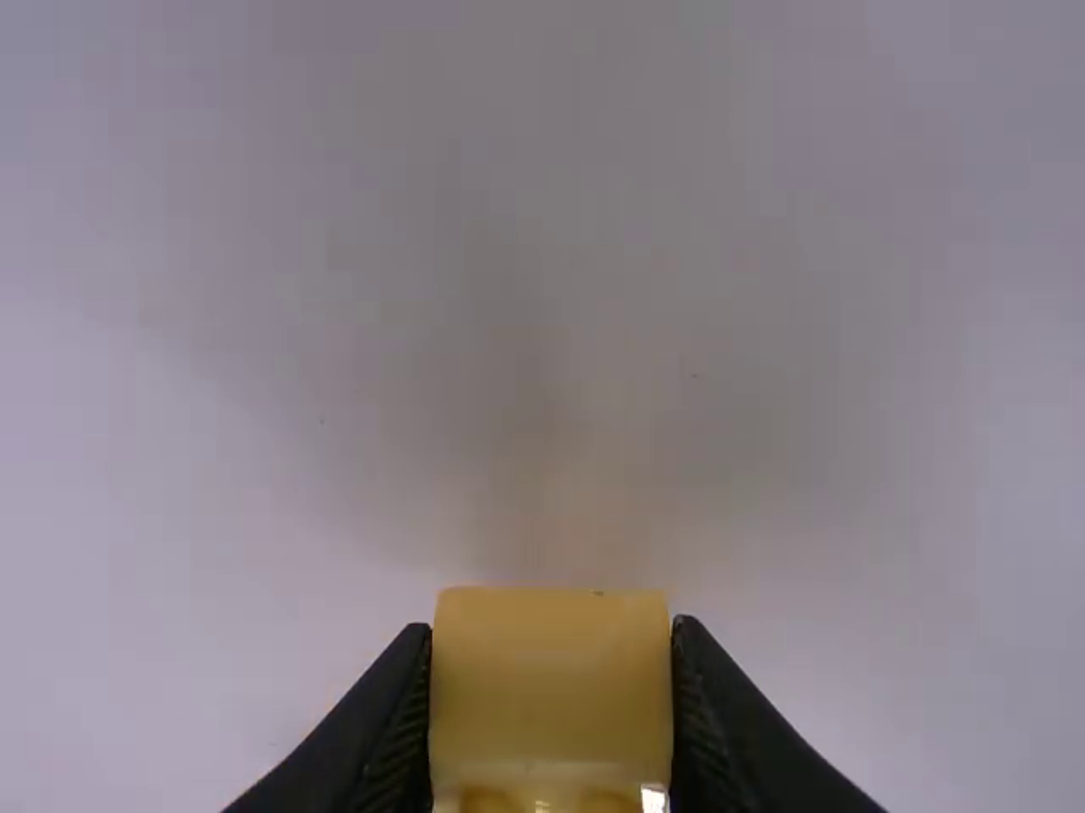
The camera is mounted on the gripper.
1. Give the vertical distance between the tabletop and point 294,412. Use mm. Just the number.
0
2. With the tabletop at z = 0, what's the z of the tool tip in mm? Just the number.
33
